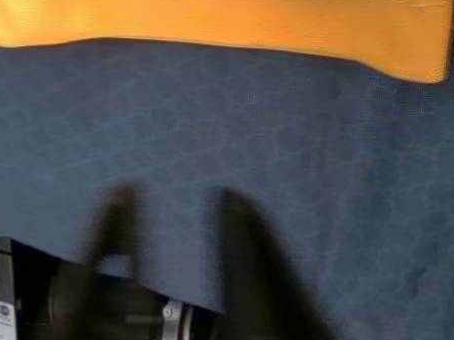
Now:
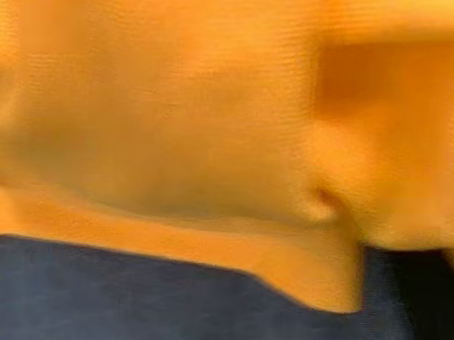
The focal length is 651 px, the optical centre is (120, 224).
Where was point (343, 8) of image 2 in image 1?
out of view
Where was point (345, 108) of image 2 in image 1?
out of view
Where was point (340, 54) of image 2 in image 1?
out of view
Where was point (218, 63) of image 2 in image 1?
out of view
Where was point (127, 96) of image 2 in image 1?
out of view
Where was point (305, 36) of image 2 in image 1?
out of view
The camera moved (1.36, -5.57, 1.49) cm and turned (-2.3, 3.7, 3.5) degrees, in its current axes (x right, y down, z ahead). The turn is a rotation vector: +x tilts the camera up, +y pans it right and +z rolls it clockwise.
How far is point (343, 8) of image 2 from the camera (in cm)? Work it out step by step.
In image 1: out of view, so can't triangulate
Depth by eye ≈ 7.1 cm
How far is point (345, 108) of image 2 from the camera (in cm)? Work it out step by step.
In image 1: out of view, so can't triangulate
Depth by eye ≈ 8.0 cm
